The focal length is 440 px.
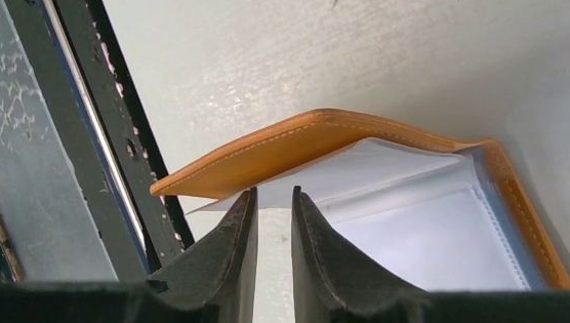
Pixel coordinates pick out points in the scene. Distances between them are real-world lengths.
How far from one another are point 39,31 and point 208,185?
0.900 feet

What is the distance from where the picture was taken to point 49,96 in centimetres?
36.6

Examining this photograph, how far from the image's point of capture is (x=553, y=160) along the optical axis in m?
0.150

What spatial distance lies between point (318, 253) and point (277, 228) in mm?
161

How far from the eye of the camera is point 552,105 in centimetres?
14.5

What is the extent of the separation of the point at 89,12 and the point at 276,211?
18.8 centimetres

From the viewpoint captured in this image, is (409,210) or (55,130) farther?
(55,130)

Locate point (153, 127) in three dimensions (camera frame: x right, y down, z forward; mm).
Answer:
(-89, -23, 295)

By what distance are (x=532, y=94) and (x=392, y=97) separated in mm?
51

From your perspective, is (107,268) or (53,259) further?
(53,259)

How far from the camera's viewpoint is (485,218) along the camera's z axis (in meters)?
0.170

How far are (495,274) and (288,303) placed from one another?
0.419 feet

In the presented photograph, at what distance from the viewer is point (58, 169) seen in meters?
0.406

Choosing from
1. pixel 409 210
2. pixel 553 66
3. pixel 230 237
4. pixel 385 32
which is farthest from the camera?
pixel 409 210

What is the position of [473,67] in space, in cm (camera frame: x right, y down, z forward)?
(6.6, -3.3, 15.6)

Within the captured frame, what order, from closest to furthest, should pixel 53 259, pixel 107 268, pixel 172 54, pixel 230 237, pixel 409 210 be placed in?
pixel 230 237, pixel 409 210, pixel 172 54, pixel 107 268, pixel 53 259

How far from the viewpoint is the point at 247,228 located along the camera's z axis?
0.356 ft

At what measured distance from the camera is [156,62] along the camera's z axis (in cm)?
26.9

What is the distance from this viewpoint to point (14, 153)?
0.470m

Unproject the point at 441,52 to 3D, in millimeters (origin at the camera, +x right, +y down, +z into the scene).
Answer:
(57, -40, 161)

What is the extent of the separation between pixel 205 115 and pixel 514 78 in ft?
0.538

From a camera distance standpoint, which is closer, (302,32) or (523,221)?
(523,221)

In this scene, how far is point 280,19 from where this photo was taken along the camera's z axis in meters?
0.200
